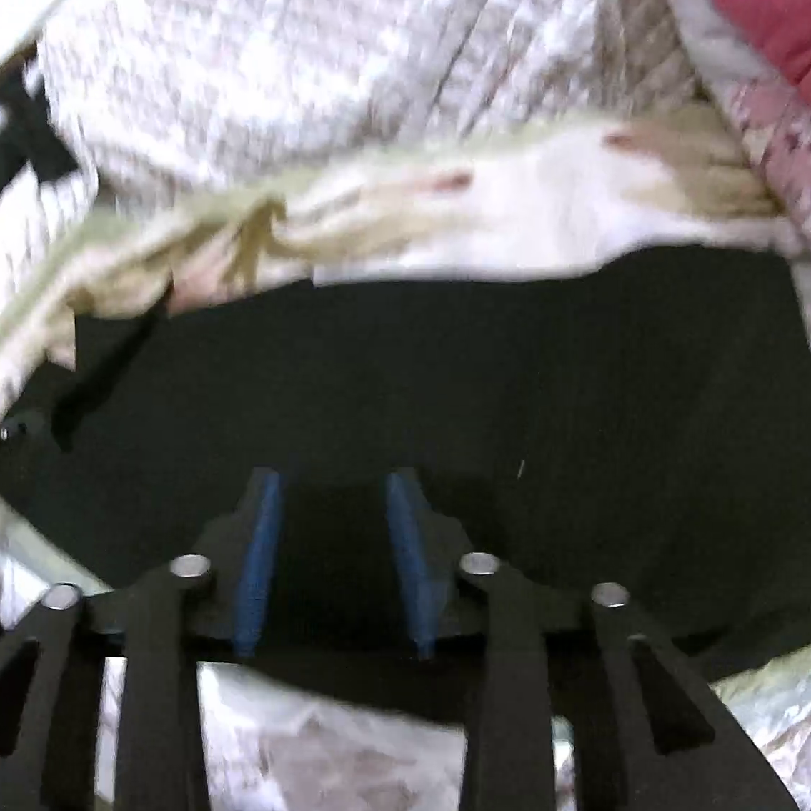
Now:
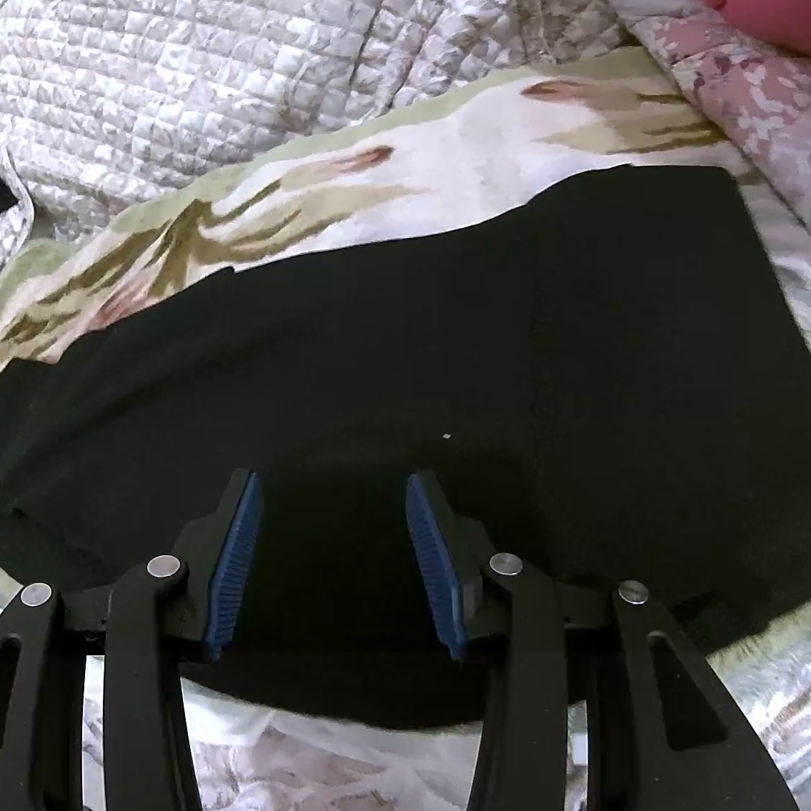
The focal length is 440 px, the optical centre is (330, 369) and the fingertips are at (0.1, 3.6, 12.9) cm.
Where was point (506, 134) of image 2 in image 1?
[585, 180]
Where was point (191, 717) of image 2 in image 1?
[219, 710]
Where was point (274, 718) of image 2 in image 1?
[316, 709]
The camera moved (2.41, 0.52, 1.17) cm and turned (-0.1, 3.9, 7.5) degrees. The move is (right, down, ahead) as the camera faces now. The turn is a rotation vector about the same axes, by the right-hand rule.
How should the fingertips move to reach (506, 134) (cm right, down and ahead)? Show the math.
Match in image 1: (585, 180)
Lens distortion: too large to triangulate
Depth by eye ≈ 24.7 cm
Right of the camera ≈ 11.8 cm
Down from the camera ≈ -15.8 cm
From the fingertips = (right, down, depth) - fingertips = (11.8, -15.8, 24.7) - (0.1, 3.6, 12.9) = (11.7, -19.4, 11.8) cm
Between the fingers? no
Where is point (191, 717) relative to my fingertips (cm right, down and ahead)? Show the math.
Match in image 1: (219, 710)
Lens distortion: too large to triangulate
Depth by eye ≈ 13.3 cm
Right of the camera ≈ -5.8 cm
Down from the camera ≈ 14.4 cm
From the fingertips = (right, down, depth) - fingertips = (-5.8, 14.4, 13.3) - (0.1, 3.6, 12.9) = (-5.9, 10.8, 0.4) cm
Between the fingers? no
